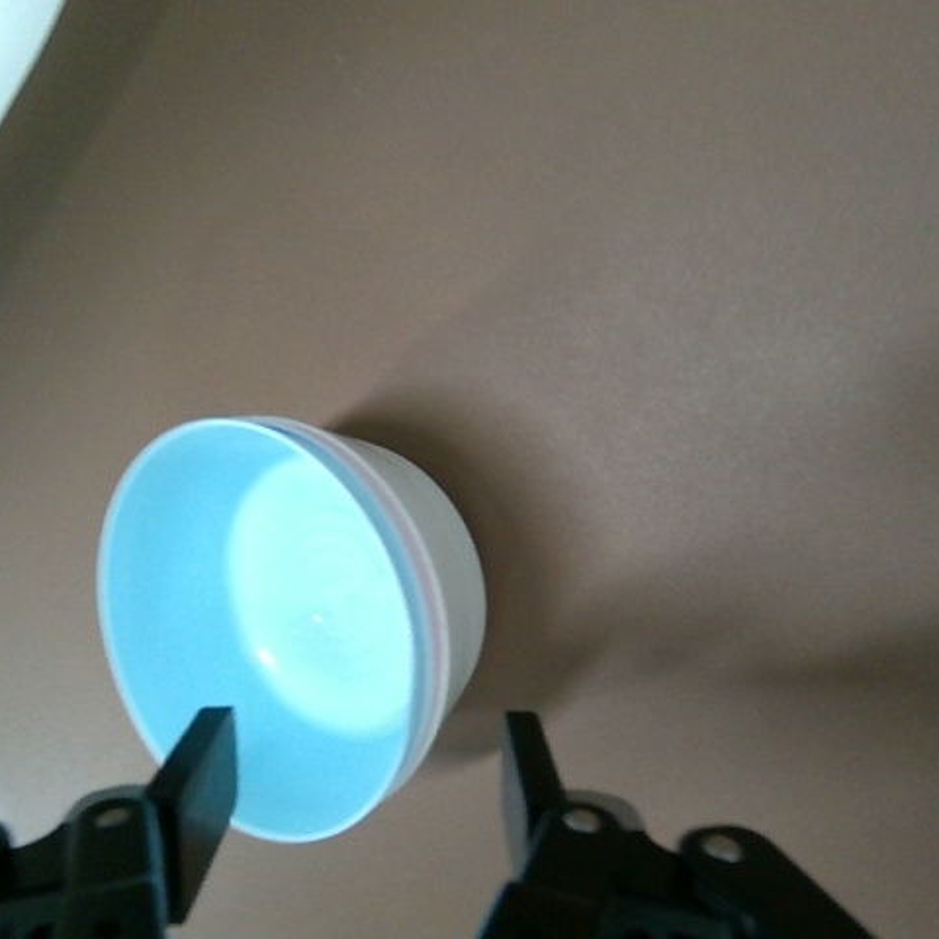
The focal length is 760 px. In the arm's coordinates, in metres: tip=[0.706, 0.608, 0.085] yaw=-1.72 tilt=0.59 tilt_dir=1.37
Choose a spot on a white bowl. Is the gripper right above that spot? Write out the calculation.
White bowl: pixel (448, 585)
Going straight down, the gripper lands at: (542, 639)
Offset right in the image ≈ -0.012 m
Offset up in the image ≈ 0.022 m
Image right, in the arm's axes = (cos(yaw), sin(yaw)) = (cos(-1.72), sin(-1.72)) = (-0.149, -0.989)
Image up, in the arm's axes = (-sin(yaw), cos(yaw)) = (0.989, -0.149)
Move = offset right × image right + offset up × image up = -0.012 × (-0.149, -0.989) + 0.022 × (0.989, -0.149) = (0.024, 0.009) m
Target = tip + move = (0.706, 0.608) + (0.024, 0.009) = (0.730, 0.617) m
Distance to move = √(0.024² + 0.009²) = 0.026 m
Lined up (within 0.02 m)? 0.026 ≥ 0.02, so no
